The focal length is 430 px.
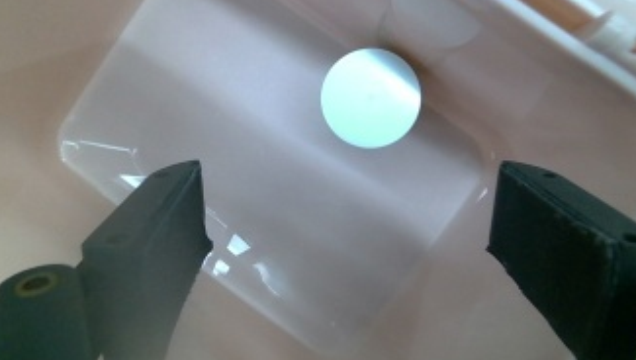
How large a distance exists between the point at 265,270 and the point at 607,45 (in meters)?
0.186

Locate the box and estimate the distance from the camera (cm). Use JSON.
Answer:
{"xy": [14, 24], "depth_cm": 17.1}

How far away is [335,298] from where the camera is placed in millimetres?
234

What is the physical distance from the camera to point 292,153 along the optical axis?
228 mm

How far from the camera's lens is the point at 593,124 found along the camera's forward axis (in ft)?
0.399

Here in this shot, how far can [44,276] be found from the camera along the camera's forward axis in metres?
0.064

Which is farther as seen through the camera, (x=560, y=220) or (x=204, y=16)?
(x=204, y=16)

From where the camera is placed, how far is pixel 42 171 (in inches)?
8.62

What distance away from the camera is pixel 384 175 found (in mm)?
226

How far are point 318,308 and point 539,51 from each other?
173mm

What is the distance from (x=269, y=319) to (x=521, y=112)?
0.544ft

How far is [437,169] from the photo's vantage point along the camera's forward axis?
0.734ft

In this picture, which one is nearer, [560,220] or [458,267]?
[560,220]

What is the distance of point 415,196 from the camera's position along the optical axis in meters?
0.226

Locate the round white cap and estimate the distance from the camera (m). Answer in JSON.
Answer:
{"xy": [370, 96], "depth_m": 0.169}

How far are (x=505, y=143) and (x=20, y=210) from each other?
0.225 metres

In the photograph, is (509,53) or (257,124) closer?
(509,53)

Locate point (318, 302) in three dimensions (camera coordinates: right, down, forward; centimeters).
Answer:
(0.0, 6.6, 23.5)

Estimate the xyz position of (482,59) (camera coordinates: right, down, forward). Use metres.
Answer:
(0.055, -0.040, 0.142)
